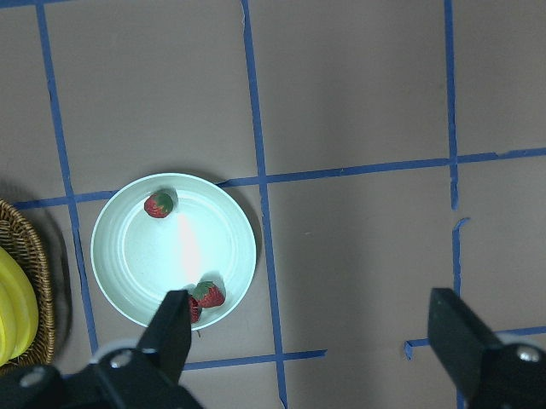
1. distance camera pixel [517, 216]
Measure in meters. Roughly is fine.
about 0.51 m
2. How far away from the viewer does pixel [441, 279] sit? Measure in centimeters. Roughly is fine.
about 52 cm
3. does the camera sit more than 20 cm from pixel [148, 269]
yes
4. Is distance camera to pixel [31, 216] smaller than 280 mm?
no
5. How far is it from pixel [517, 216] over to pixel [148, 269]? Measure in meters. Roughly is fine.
about 0.47 m
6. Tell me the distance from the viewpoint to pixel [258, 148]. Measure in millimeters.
about 488 mm
